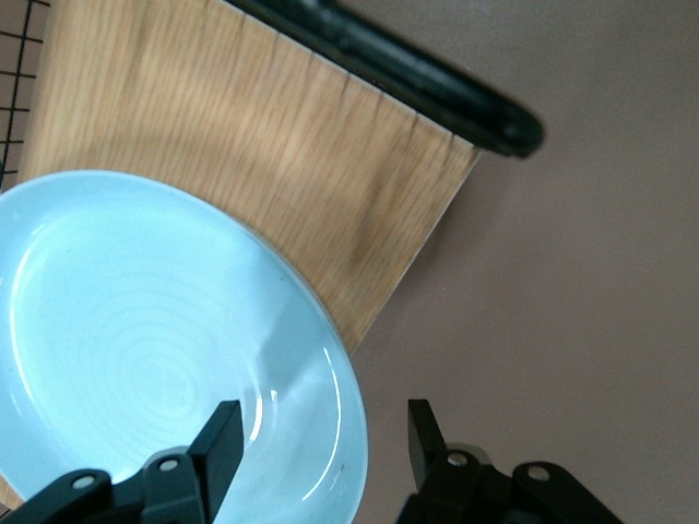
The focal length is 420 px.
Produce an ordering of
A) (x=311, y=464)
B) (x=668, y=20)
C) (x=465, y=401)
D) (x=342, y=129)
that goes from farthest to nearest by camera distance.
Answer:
(x=465, y=401) → (x=668, y=20) → (x=311, y=464) → (x=342, y=129)

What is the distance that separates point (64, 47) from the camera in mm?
147

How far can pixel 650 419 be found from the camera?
0.30 metres

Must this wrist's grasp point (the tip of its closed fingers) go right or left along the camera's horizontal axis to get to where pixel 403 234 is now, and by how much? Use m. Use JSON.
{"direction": "right", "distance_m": 0.028}

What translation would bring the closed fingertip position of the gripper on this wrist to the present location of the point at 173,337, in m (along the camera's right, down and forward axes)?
(-0.061, -0.030, 0.005)

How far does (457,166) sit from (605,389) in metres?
0.26

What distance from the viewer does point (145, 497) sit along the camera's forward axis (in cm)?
9.9

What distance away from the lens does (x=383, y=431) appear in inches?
14.04

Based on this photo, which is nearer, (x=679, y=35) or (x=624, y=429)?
(x=679, y=35)

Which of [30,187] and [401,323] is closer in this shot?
[30,187]

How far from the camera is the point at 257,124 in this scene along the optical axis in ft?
0.46

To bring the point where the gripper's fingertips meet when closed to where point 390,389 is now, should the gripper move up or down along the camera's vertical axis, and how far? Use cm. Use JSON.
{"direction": "down", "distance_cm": 4.2}

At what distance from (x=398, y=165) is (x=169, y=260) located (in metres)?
0.09

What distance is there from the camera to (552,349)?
0.30m

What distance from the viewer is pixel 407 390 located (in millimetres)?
340

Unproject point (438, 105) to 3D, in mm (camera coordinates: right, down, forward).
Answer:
(21, -39, 104)

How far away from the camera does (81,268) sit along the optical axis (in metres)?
0.17

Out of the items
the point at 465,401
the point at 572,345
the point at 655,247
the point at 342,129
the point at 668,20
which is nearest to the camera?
the point at 342,129

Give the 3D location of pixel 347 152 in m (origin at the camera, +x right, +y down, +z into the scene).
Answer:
(-0.001, -0.036, 0.135)

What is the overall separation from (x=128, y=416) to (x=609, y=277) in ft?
0.96

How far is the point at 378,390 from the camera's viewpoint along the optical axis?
0.35 m

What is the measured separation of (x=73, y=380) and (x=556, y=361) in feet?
0.98

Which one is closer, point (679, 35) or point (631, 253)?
point (679, 35)

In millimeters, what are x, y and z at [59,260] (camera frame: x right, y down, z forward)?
(-119, -1, 170)

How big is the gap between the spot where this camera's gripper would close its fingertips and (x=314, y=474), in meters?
0.03

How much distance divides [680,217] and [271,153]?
0.26m

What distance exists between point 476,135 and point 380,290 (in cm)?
6.0
